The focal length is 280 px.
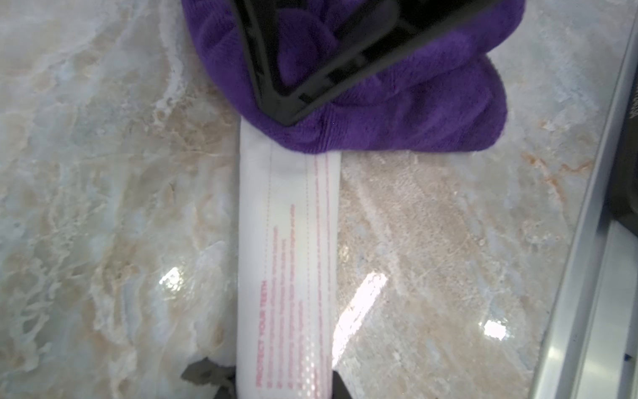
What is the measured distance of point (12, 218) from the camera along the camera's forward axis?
0.278 ft

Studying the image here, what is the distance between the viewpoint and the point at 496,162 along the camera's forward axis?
0.169 meters

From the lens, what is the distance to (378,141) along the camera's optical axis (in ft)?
0.423

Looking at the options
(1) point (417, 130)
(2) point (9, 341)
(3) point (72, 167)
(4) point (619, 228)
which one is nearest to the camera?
(2) point (9, 341)

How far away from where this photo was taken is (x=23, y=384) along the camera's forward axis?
73 mm

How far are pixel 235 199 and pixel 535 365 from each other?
0.494ft

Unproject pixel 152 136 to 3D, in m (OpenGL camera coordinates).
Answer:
(-0.068, 0.024, -0.110)

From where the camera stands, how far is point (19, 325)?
7.7 centimetres

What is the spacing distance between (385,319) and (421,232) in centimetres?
4.3

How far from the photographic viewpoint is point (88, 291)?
0.282ft

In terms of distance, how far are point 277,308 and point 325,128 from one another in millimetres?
64

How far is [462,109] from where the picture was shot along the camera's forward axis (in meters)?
0.141

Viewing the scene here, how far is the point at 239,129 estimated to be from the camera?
4.83 inches

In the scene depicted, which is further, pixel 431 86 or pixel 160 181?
pixel 431 86

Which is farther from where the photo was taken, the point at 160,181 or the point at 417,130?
the point at 417,130

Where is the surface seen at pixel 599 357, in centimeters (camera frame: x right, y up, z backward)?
(13.4, -7.2, -14.9)

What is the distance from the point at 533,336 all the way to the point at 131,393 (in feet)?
0.557

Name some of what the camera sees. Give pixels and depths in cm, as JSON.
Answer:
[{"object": "marble table", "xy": [15, 192], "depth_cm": 8.8}, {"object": "purple cloth", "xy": [423, 108], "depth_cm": 13.3}, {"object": "toothpaste tube", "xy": [286, 262], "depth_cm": 9.3}]
